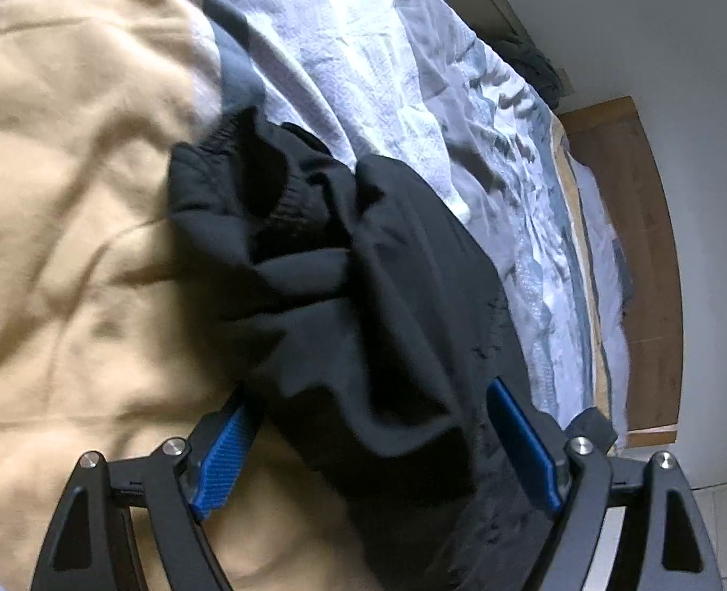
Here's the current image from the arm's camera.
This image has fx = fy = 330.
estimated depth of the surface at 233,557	4 in
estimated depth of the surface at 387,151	8 in
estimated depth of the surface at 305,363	3 in
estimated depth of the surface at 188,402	4 in
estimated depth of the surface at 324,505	5 in
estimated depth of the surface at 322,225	4 in
